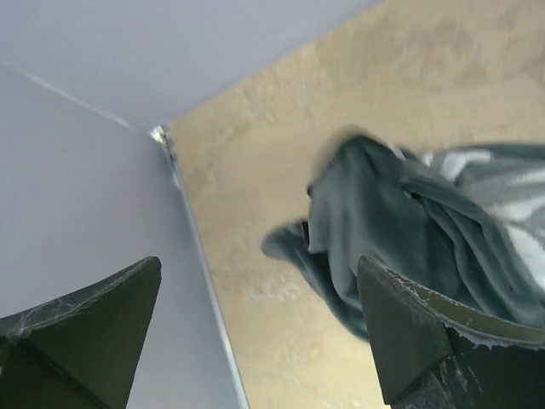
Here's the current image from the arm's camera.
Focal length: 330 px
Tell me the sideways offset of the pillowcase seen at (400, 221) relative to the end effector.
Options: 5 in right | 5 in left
5 in right
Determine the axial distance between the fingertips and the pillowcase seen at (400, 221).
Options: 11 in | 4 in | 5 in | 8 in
5 in
